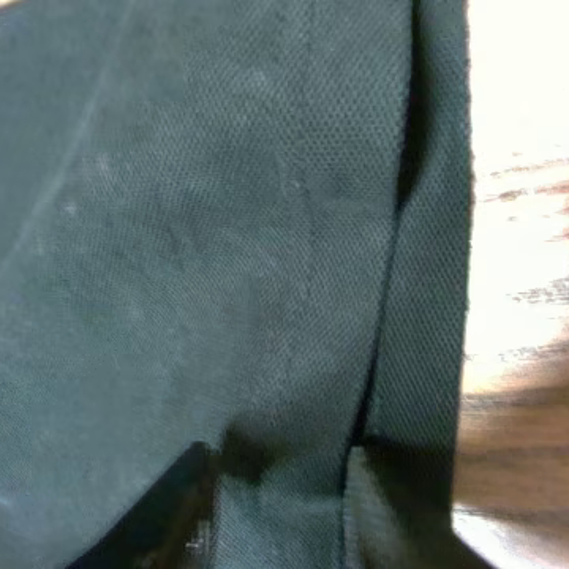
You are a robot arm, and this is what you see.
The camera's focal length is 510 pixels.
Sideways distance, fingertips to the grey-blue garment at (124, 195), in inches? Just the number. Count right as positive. -1.4
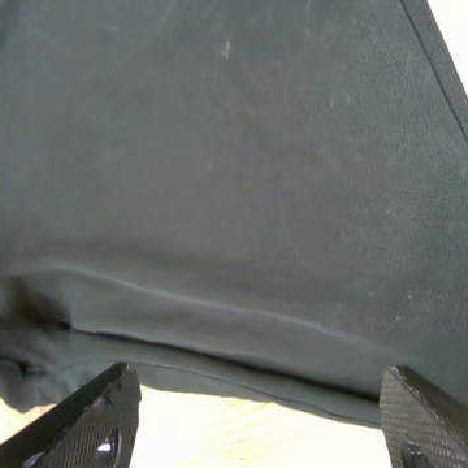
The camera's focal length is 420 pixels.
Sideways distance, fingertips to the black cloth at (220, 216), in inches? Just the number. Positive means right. -1.1
